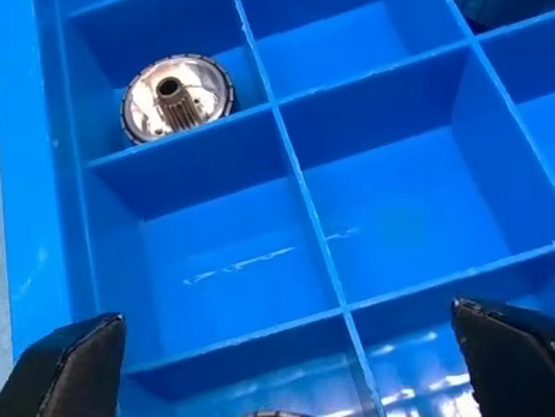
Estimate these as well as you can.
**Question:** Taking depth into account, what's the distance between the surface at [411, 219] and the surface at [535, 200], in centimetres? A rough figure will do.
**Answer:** Going straight from the surface at [411, 219] to the surface at [535, 200] covers 4 centimetres.

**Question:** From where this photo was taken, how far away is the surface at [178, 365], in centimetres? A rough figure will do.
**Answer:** From the lens, the surface at [178, 365] is about 12 centimetres away.

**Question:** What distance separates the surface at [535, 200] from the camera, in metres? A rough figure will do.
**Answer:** The distance from the camera to the surface at [535, 200] is 0.14 metres.

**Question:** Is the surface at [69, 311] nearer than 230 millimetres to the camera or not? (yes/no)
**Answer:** Yes

